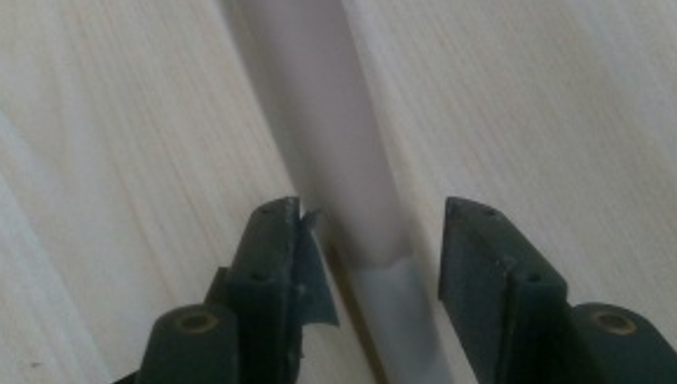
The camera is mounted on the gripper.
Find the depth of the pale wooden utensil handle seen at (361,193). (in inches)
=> Measured from the camera, the pale wooden utensil handle seen at (361,193) is 5 inches away.
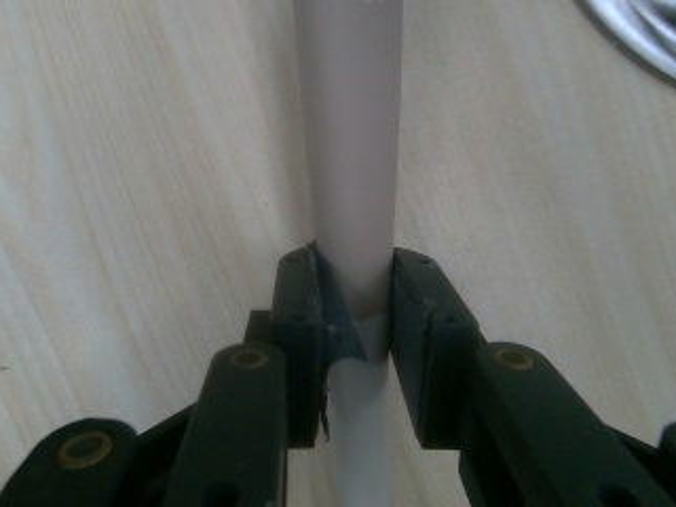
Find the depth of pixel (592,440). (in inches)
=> Measured from the camera, pixel (592,440) is 2 inches away.
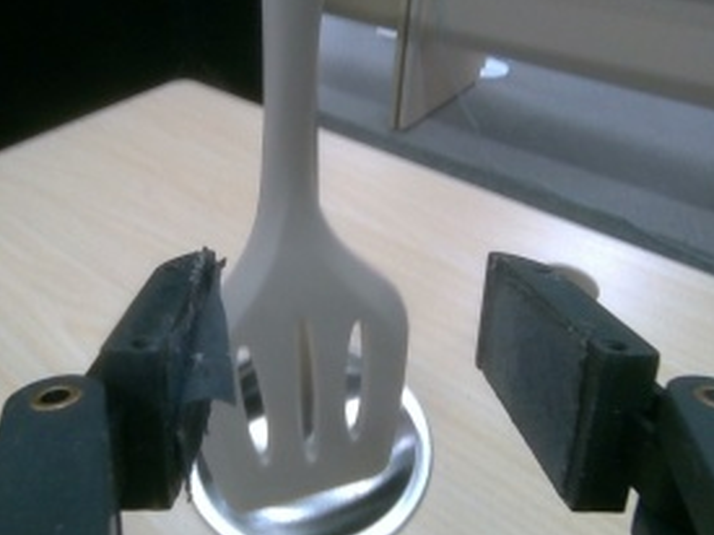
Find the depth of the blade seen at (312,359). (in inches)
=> Measured from the camera, the blade seen at (312,359) is 7 inches away.
